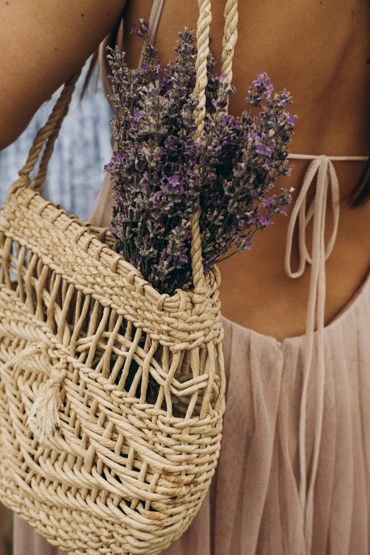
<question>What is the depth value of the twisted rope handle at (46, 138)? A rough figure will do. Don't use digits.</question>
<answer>sixty-six centimetres</answer>
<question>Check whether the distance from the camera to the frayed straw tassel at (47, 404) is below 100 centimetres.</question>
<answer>yes</answer>
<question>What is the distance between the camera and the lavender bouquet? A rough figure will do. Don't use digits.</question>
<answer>fifty centimetres</answer>
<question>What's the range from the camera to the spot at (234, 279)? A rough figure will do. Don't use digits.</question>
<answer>seventy-three centimetres</answer>
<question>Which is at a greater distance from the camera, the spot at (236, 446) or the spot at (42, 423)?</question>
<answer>the spot at (236, 446)</answer>
